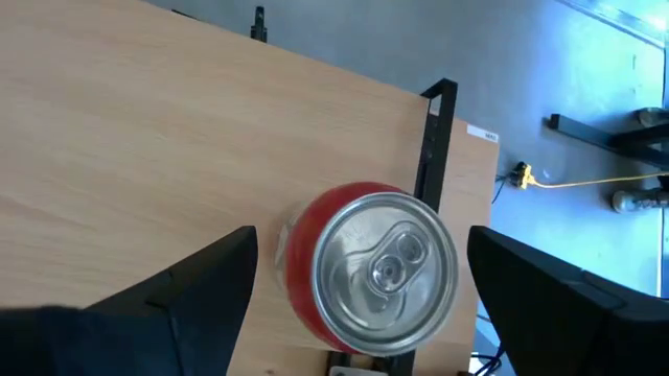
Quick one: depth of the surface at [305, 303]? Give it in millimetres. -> 114 mm
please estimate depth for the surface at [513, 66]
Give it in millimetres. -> 1469 mm
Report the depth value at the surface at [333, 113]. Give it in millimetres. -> 242 mm
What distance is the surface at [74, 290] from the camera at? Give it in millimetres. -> 191 mm
